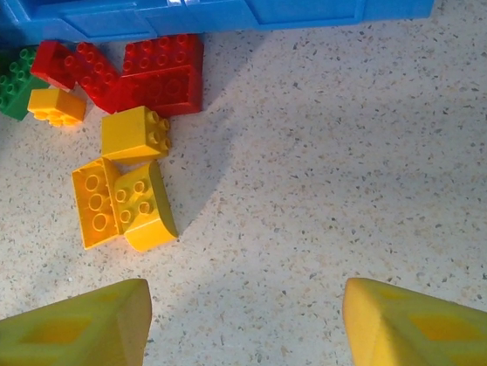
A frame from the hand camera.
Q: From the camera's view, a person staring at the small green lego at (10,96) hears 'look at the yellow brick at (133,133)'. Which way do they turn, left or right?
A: Right.
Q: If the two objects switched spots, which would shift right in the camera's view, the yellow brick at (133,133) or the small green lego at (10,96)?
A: The small green lego.
